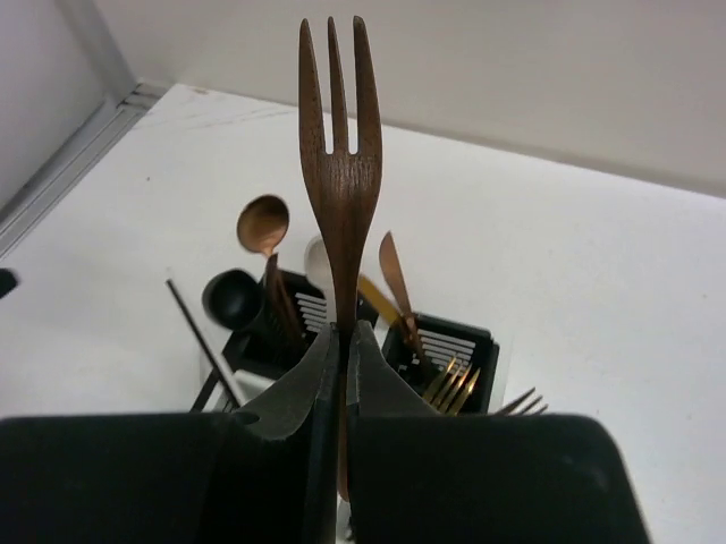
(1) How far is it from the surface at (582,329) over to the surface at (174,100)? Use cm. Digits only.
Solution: 70.1
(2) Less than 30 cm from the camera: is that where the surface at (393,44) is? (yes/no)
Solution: No.
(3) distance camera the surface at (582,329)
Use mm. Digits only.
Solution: 486
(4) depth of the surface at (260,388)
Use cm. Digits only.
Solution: 33.0
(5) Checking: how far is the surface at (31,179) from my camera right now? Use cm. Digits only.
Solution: 72.6
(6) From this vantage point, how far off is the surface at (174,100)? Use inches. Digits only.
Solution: 29.0
